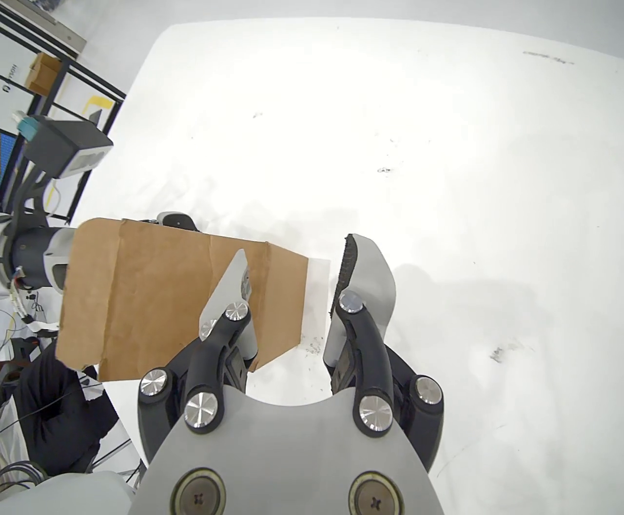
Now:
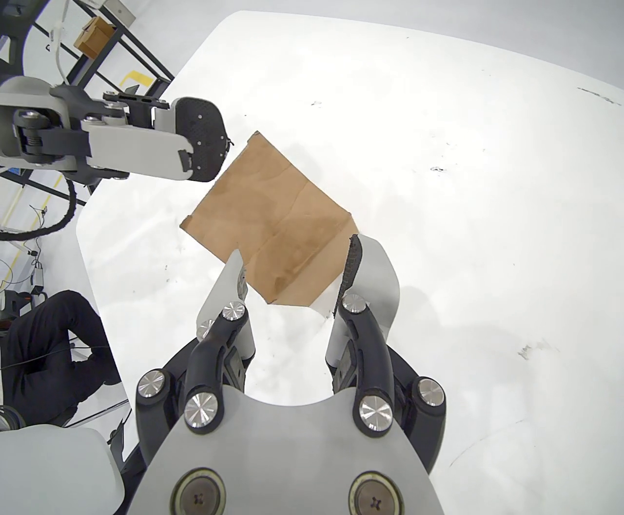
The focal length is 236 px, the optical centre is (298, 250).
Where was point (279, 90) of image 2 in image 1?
[221, 105]
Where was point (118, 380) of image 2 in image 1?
hidden
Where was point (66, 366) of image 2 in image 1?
[80, 406]
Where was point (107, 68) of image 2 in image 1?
[66, 99]
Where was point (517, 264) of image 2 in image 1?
[479, 261]
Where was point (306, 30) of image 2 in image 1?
[239, 35]
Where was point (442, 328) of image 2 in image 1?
[411, 339]
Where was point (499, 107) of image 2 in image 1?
[442, 89]
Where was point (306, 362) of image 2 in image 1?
[286, 388]
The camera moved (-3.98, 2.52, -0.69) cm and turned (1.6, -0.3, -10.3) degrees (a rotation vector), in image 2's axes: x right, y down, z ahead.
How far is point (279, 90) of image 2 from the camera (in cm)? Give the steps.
Match in image 1: (221, 105)
Lens distortion: small
Without the rotation = (221, 105) rotated by (-1.6, 0.3, 10.3) degrees = (250, 103)
Parallax in x = 250 − 279 = -29 px
Pixels from centre = 250 − 298 = -48 px
Depth = (focal length × move right − pixels from centre × move ahead) / parallax = (236 × (-3.98) − (-48) × (-0.69)) / (-29) = (-939.28 − 33.12) / (-29) = -972.4 / (-29) = 33.5 cm
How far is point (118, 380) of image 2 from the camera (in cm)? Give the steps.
Match in image 1: hidden, so can't triangulate
Depth ≈ 91.6 cm
